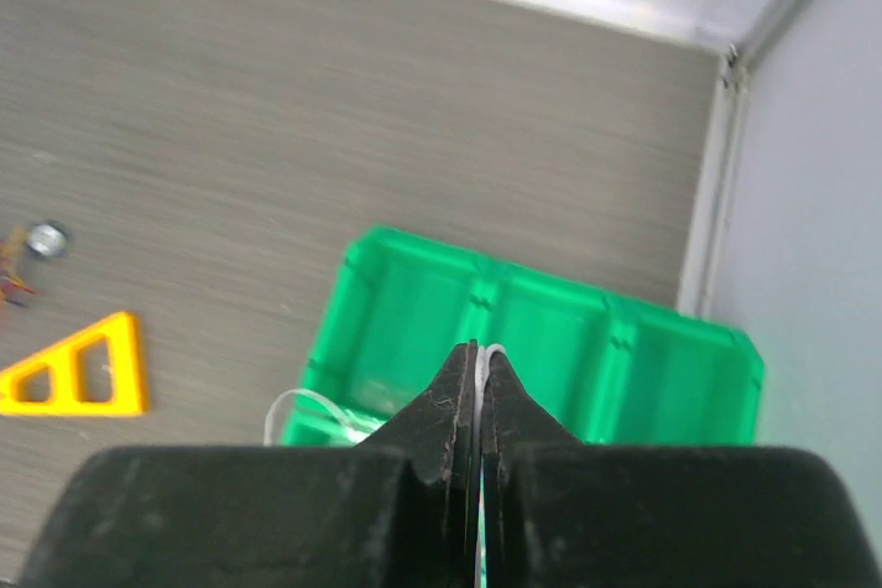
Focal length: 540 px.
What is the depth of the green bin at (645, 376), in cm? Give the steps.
True span ≈ 37.8 cm
Edges: (318, 336), (744, 335)
Apparent span = √((744 − 318)² + (336 − 335)²) = 426 px
Distance = focal length × true span ÷ apparent span = 540 × 37.8 ÷ 426 = 47.9 cm
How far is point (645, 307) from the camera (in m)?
0.496
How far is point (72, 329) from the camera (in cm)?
50.9
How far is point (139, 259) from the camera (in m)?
0.528
